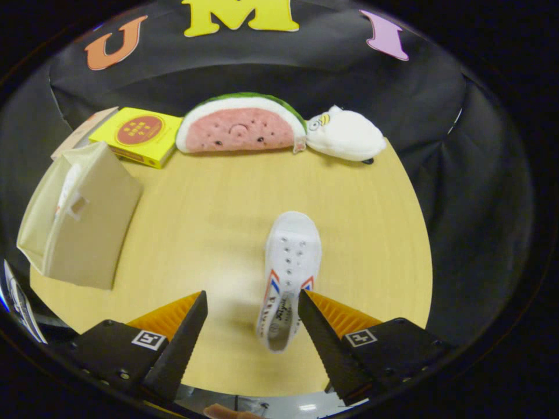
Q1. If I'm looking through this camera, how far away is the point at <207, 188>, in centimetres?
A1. about 36.0 cm

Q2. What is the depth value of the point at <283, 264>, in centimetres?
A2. about 25.9 cm

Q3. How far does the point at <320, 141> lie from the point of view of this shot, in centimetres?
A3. about 38.5 cm

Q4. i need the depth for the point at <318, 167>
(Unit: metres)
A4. about 0.423 m

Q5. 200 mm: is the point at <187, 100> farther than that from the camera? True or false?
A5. true

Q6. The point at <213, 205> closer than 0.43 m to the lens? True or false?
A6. true

